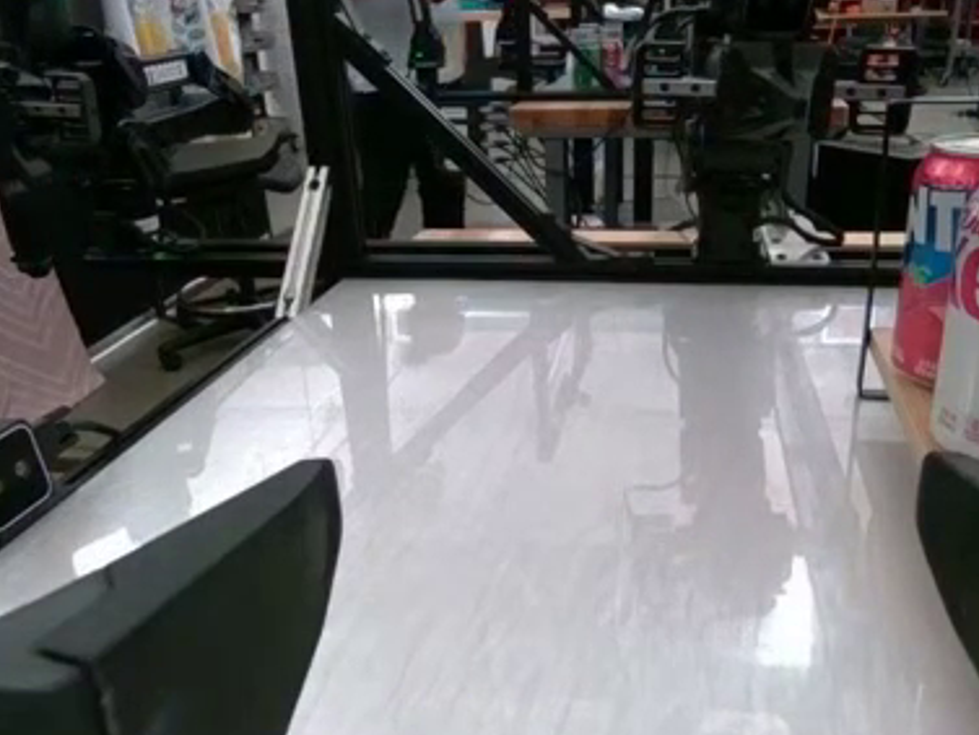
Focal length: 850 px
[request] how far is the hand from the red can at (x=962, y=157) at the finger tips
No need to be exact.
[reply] Something like 0.36 metres.
